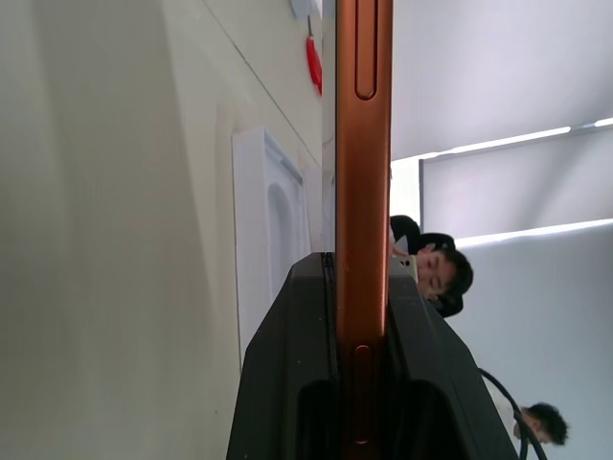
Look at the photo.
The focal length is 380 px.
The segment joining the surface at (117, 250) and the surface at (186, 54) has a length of 12.6 cm.
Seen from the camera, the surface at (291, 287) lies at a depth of 7.7 cm.
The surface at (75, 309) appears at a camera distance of 11.0 cm.
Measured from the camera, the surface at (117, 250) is 13.1 cm away.
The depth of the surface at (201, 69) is 21.8 cm.
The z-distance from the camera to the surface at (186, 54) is 20.3 cm.
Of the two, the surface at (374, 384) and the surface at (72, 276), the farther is the surface at (72, 276).
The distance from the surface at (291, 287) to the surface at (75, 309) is 7.4 cm.
